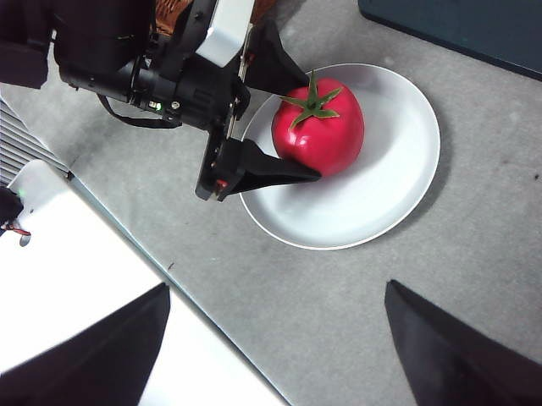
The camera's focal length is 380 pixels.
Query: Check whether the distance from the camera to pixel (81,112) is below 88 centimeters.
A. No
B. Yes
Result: B
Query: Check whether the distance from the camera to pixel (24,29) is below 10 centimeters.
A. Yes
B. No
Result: B
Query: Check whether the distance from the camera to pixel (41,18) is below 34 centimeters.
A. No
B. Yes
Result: B
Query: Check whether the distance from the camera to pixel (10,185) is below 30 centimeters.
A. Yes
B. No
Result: B
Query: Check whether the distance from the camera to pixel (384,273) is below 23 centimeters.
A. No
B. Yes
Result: A
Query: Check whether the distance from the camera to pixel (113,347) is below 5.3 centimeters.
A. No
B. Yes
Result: A
